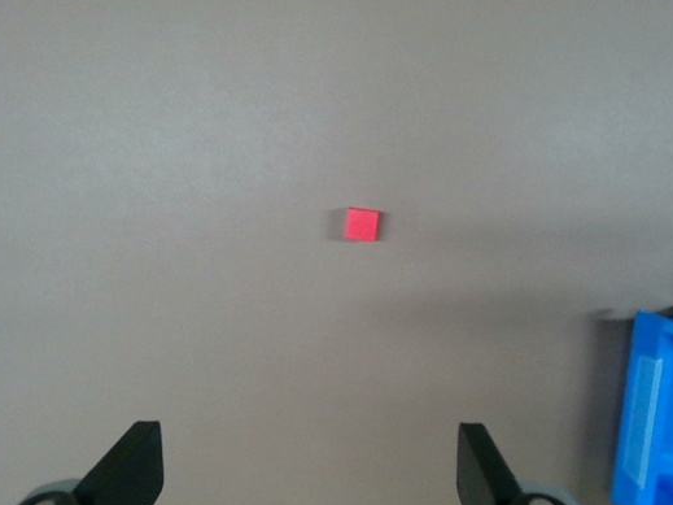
To be level with the red cube at (362, 225), the gripper must still advance 417 millimetres.
To bring the tool in line with the red cube at (362, 225), nudge it right.
